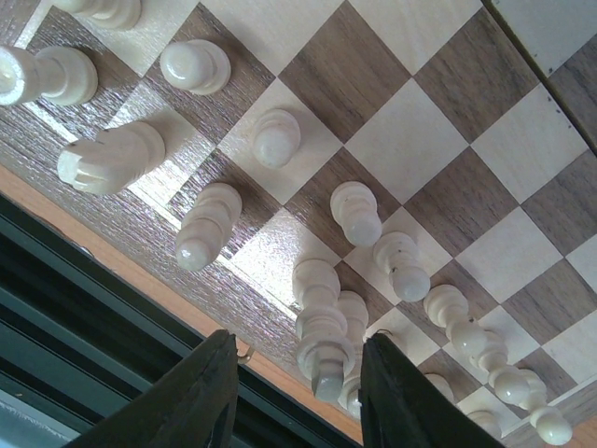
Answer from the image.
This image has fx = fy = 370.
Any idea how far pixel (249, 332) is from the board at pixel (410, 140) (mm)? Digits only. 97
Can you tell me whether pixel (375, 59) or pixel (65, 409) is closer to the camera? pixel (375, 59)
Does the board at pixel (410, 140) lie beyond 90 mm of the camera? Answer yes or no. yes
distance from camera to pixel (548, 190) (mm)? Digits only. 129
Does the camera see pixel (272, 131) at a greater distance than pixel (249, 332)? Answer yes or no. no
